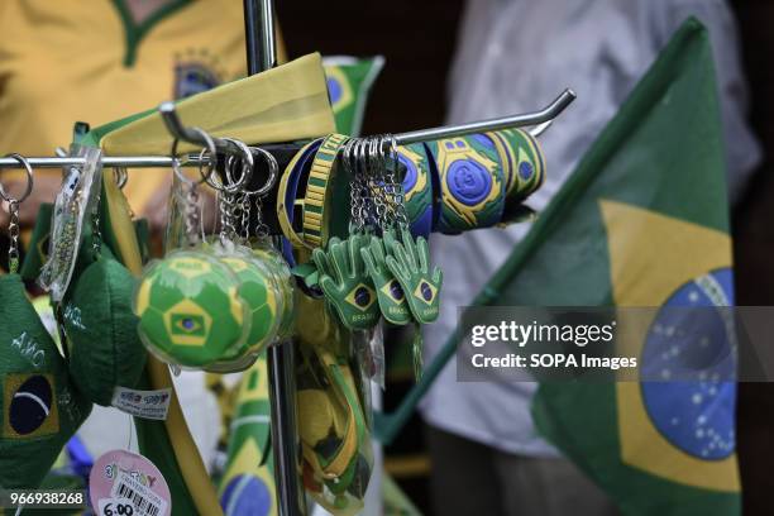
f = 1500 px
In this picture, how far from the camera is the metal pole at pixel x=490, y=123? Use a full sentence.

From where the picture was taken, the metal pole at pixel x=490, y=123 is about 75.8 centimetres away.

I wonder if the price tag at pixel x=143, y=402 is further away from the camera than the spot at x=717, y=343.

nope

Please give distance of the price tag at pixel x=143, y=402 from the metal chain at pixel x=377, y=185. Use a full sentence.

Going straight from the price tag at pixel x=143, y=402 to the metal chain at pixel x=377, y=185 covers 17.6 centimetres.

If I'm looking through this camera, how far away is the metal chain at pixel x=377, y=185? Use a full sentence.

From the viewpoint of this photo, the metal chain at pixel x=377, y=185 is 77.1 centimetres away.

Not the pixel distance, the real one: how far is the hanging keychain at pixel x=192, y=296 from the metal pole at pixel x=490, y=123? Use a full sentence.

From the hanging keychain at pixel x=192, y=296 to the metal pole at pixel x=490, y=123 it is 17.5 centimetres.

I need to know if the hanging keychain at pixel x=192, y=296 is closer than 150 centimetres to the camera.

yep

What's the z-distance of the spot at x=701, y=177 from the camera? Tell me briefly.

The spot at x=701, y=177 sits 112.3 centimetres from the camera.

